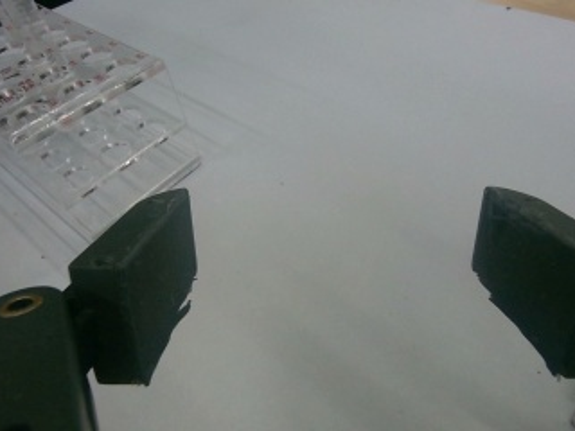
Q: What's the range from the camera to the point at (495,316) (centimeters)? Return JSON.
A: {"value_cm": 16.9}
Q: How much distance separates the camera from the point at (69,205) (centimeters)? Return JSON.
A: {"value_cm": 19.9}
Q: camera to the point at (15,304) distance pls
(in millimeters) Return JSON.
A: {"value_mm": 67}
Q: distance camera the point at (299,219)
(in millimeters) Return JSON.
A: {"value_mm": 216}
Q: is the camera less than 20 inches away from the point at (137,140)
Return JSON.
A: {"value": true}
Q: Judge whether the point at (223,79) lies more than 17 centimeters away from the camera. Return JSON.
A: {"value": true}
